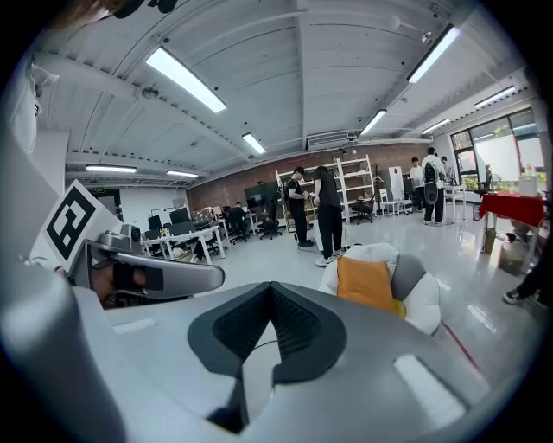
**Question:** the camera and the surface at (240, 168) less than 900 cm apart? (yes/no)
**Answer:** yes

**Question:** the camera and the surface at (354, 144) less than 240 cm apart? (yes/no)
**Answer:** no

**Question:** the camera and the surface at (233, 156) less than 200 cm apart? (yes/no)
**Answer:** no

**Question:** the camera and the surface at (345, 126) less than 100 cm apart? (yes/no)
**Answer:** no

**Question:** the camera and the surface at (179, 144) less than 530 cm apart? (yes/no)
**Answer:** yes

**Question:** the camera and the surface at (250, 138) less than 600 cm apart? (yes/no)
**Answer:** yes

